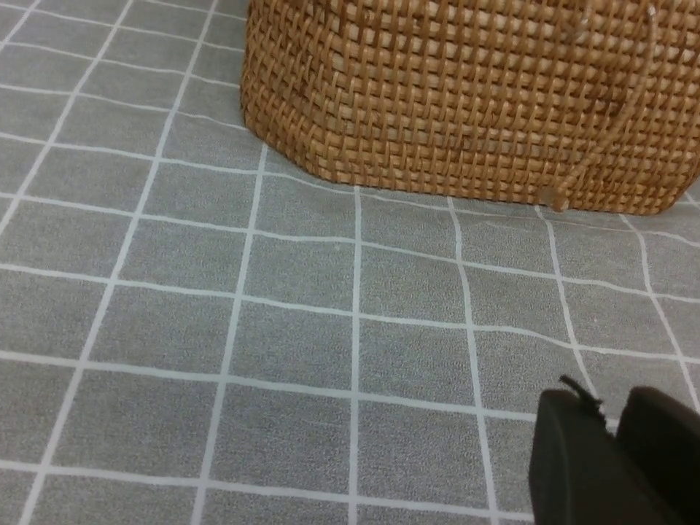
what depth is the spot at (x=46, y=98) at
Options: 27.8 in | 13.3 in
13.3 in
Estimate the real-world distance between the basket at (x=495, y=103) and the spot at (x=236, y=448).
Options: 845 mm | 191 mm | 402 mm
191 mm
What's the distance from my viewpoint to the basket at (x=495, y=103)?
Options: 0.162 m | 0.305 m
0.305 m
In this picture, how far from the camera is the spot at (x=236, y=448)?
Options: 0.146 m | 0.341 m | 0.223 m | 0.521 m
0.223 m
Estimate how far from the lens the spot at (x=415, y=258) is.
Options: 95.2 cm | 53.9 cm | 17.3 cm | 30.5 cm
30.5 cm
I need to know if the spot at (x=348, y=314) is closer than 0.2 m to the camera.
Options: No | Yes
No
